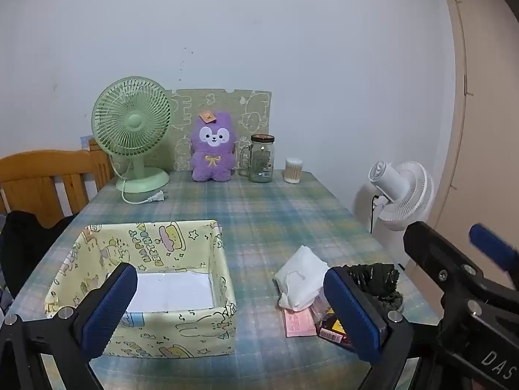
Q1. What's the minimum gripper opening that fits around the purple plush toy? No need to be exact. Tell me briefly.
A1. The purple plush toy: about 128 millimeters.

Q2. Which lies at the greater depth: the purple plush toy or the pink packet? Tell me briefly.
A2. The purple plush toy, I'd say.

Q3. Could you figure out which of the green desk fan and the yellow cartoon-print storage box is farther away? Tell me briefly.
A3. The green desk fan, by depth.

Q4. What's the length of the vector from the green desk fan at (x=131, y=112) to the purple plush toy at (x=213, y=159)? No need to be exact. Tell me briefly.
A4. Best guess: 277 millimeters.

